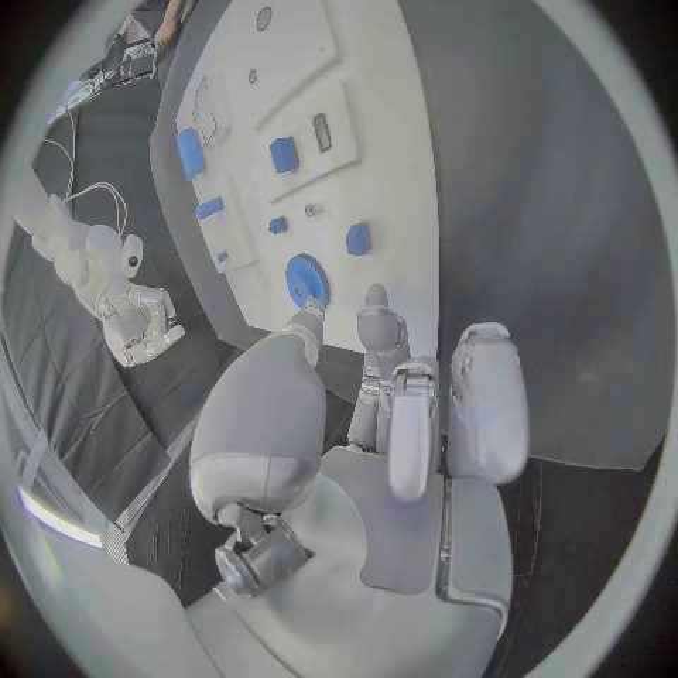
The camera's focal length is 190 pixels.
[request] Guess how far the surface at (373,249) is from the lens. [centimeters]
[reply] ~15.4 cm
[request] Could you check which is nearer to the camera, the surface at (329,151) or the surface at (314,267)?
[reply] the surface at (329,151)
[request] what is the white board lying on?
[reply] it's on a dark grey surface.
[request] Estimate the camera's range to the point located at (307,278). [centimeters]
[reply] ~19.4 cm
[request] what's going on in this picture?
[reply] a robot hand is reaching over a white board with blue parts on it, with another robot hand off to the left.
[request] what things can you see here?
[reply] robot hands, a white board, blue blocks, a blue gear, white cables, black fabric
